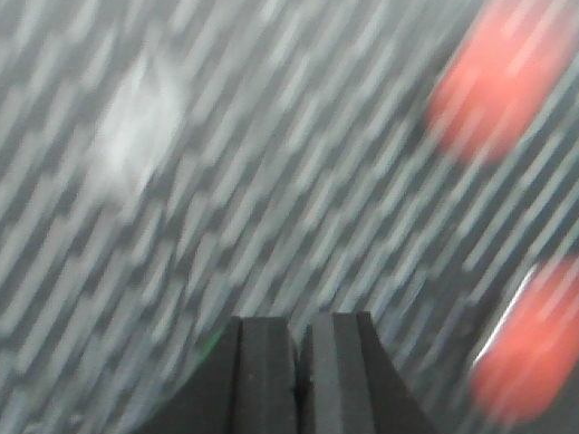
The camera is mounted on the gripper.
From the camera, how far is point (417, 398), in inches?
9 in
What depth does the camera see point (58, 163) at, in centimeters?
19 cm
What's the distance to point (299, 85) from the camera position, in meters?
0.20 m
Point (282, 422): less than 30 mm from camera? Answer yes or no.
No
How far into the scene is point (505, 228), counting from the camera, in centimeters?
22 cm
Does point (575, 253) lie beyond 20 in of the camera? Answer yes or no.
No
